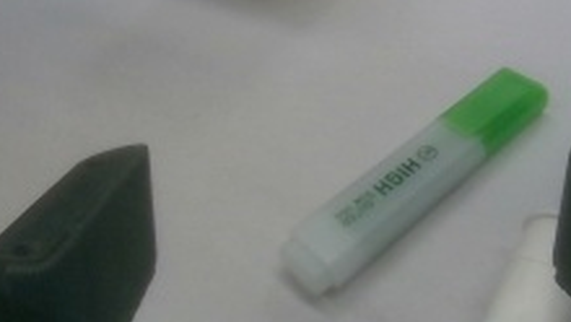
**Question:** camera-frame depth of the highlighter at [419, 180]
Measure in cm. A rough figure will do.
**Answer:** about 19 cm

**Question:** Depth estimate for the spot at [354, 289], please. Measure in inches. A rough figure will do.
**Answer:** about 7 in

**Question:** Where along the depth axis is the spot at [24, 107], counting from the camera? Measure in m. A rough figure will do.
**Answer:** about 0.29 m

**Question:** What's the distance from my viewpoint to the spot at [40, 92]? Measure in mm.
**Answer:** about 295 mm

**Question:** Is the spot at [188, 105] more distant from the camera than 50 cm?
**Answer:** no

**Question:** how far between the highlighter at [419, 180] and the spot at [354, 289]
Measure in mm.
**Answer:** about 43 mm

